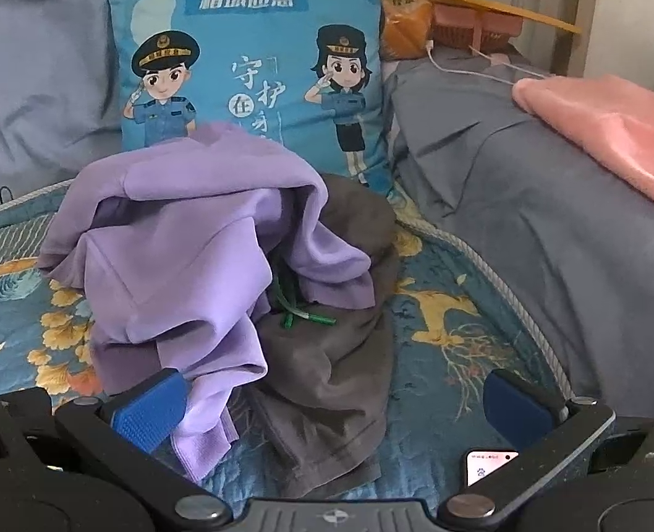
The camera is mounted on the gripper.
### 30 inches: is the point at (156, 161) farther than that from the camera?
No

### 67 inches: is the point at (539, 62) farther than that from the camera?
No

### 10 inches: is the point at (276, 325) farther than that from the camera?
Yes

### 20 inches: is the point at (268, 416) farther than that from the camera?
No

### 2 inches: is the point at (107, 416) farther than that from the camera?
Yes

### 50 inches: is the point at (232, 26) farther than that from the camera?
No

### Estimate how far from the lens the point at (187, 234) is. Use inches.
13.2 inches

